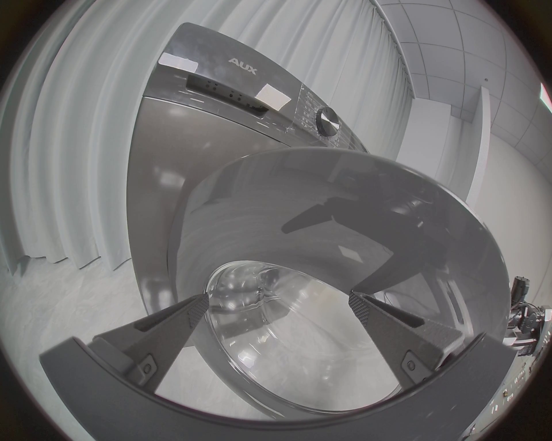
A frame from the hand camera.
Is point (221, 127) nearer than 20 inches to the camera or not? Return a boolean.
true
Is point (183, 121) nearer than 4 inches to the camera or not? Return a boolean.
false
Is point (279, 145) nearer than 4.2 inches to the camera or not? Return a boolean.
false
Is point (145, 221) nearer than 5 inches to the camera or not? Return a boolean.
false
Is point (199, 99) nearer than 3 inches to the camera or not? Return a boolean.
false
Is point (227, 149) nearer than 15 inches to the camera or not? Return a boolean.
true
Please determine how far apart point (221, 127) and point (145, 221) are. Roughly is fine. Answer in a sentence.
My estimate is 7 inches.
